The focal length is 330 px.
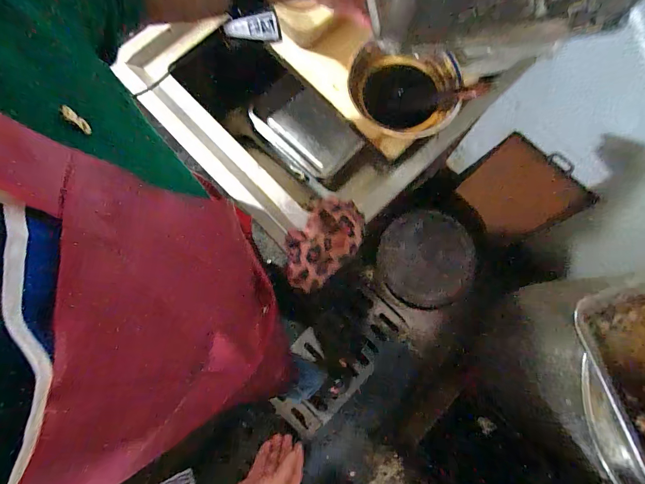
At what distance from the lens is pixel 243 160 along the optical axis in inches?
25.38

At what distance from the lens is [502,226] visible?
1.206 m

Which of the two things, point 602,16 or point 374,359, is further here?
point 374,359

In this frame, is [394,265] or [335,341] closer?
[394,265]

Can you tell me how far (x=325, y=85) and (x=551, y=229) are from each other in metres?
0.915

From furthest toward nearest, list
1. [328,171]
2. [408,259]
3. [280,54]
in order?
[408,259]
[328,171]
[280,54]

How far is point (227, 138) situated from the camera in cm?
65.8

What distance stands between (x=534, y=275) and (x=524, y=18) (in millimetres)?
971

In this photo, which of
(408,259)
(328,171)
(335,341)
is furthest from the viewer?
(335,341)

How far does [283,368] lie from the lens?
132.5cm

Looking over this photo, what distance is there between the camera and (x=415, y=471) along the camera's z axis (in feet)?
3.920

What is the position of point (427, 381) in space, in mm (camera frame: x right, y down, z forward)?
(414, 550, 1304)

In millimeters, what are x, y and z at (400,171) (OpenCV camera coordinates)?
(145, -131, 617)

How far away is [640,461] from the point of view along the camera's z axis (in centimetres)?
54.4

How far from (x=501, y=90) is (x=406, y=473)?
1.268m

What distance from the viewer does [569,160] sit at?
37.32 inches

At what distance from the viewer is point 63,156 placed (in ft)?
0.612

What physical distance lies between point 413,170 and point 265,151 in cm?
46.3

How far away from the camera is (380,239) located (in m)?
1.259

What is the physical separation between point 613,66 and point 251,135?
85.8 centimetres

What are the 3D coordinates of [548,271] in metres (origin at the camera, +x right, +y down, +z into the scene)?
(0.780, 0.102, 1.141)

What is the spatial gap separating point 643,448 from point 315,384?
95.4cm

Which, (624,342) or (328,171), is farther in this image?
(328,171)
